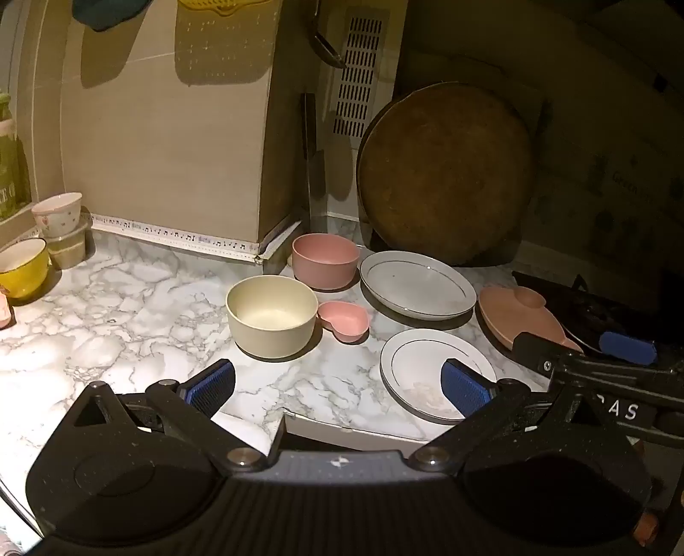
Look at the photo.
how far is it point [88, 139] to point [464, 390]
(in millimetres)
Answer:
673 millimetres
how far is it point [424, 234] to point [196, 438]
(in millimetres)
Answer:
610 millimetres
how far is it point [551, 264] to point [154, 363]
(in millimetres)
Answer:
936 millimetres
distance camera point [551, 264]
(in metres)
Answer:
0.76 metres
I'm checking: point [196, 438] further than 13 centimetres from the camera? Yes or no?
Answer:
no
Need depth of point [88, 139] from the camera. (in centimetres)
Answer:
41 centimetres
